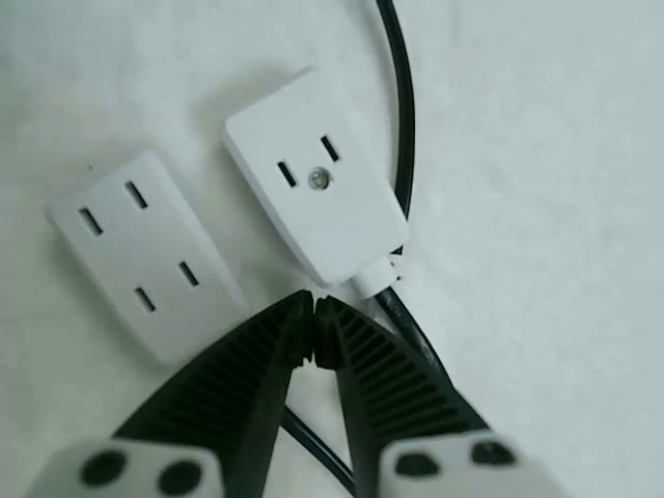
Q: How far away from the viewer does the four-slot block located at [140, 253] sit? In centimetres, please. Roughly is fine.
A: I'd say 13 centimetres.
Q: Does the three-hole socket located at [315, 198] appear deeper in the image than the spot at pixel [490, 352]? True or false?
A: False
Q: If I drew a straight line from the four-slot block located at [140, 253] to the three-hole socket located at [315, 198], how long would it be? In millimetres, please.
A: I get 50 millimetres.
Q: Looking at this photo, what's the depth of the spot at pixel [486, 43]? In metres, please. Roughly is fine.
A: The spot at pixel [486, 43] sits about 0.15 metres away.
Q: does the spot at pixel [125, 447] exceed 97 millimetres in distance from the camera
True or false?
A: False
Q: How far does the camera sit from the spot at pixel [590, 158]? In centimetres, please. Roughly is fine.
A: 15 centimetres, roughly.
